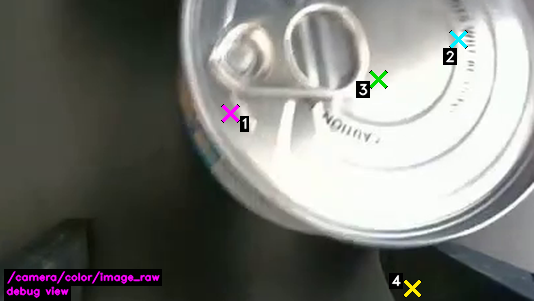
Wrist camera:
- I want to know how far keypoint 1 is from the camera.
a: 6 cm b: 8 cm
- b
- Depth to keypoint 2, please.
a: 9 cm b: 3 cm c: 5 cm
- a
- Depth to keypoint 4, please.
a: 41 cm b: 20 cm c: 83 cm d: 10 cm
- d
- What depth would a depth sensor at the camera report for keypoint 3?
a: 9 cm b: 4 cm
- a
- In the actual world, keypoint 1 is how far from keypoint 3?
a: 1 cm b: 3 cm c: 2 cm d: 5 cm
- b
